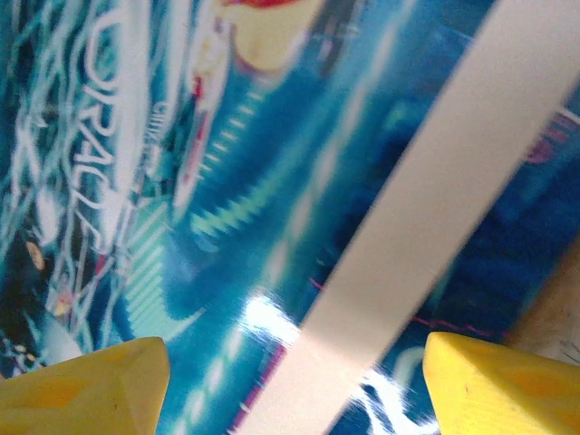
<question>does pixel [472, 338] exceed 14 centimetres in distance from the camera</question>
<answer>no</answer>
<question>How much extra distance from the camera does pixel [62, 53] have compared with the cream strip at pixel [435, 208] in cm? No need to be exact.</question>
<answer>6 centimetres</answer>
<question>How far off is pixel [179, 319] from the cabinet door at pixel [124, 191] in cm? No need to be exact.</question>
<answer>No cabinet door in view, so I can't say.</answer>
